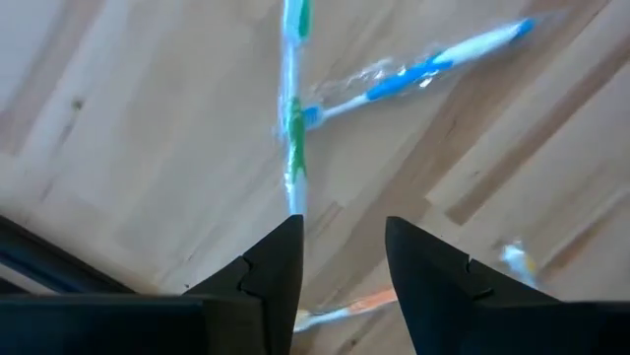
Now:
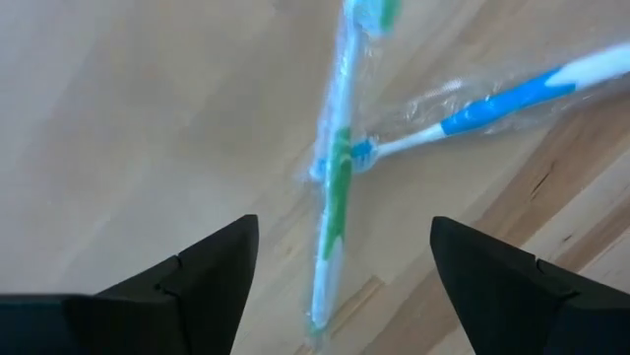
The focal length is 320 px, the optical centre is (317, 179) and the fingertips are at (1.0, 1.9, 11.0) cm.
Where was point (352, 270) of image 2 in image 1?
[317, 198]
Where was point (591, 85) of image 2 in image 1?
[463, 61]
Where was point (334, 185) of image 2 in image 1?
[292, 134]
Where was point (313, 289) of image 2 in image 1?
[288, 208]
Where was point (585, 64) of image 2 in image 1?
[460, 47]
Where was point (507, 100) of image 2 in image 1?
[407, 74]
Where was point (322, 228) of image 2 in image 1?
[288, 164]
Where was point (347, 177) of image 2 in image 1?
[301, 129]
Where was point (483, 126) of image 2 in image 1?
[394, 93]
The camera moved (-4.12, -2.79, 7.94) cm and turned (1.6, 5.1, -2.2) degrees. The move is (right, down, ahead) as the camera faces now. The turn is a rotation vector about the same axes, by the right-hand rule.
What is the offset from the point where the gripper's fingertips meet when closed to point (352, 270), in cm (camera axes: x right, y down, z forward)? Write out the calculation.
Match in image 1: (317, 198)
Lens distortion: small
Without the rotation = (317, 198) rotated by (-1.6, -5.1, 2.2) degrees = (288, 207)
Parallax in x = 288 - 352 = -64 px
Pixels from centre = 288 - 317 = -29 px
Depth = (focal length · move right - pixels from centre · move ahead) / parallax = (320 · (-4.12) - (-29) · 7.94) / (-64) = (-1318.4 - (-230.26)) / (-64) = -1088.14 / (-64) = 17.0 cm
Right of the camera = (x - centre x) · depth / focal length = (352 - 317) · 17.0 / 320 = 1.9 cm
Down from the camera = (y - centre y) · depth / focal length = (270 - 179) · 17.0 / 320 = 4.8 cm
From the fingertips = (right, down, depth) - fingertips = (1.9, 4.8, 17.0) - (1.0, 1.9, 11.0) = (0.9, 2.9, 6.0) cm
If I closed now, would that point be between the fingertips? no
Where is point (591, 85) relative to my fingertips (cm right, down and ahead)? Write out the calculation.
Match in image 1: (463, 61)
Lens distortion: small
Without the rotation = (463, 61) rotated by (-1.6, -5.1, 2.2) degrees = (433, 80)
Parallax in x = 433 - 591 = -158 px
Pixels from centre = 433 - 317 = 116 px
Depth = (focal length · move right - pixels from centre · move ahead) / parallax = (320 · (-4.12) - 116 · 7.94) / (-158) = (-1318.4 - 921.04) / (-158) = -2239.44 / (-158) = 14.2 cm
Right of the camera ≈ 12.3 cm
Down from the camera ≈ -4.3 cm
From the fingertips = (right, down, depth) - fingertips = (12.3, -4.3, 14.2) - (1.0, 1.9, 11.0) = (11.3, -6.2, 3.2) cm
If I closed now, would that point be between the fingertips? no
